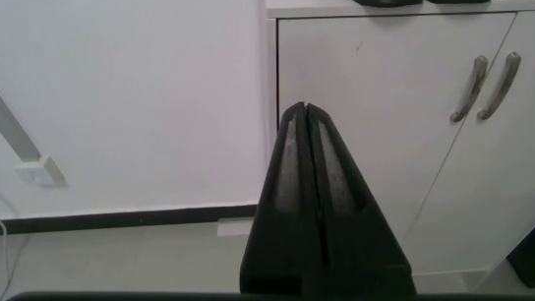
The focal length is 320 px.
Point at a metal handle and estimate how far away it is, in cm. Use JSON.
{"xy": [512, 60], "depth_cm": 35.2}
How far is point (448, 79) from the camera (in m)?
0.374
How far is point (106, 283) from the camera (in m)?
0.824
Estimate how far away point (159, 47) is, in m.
0.608
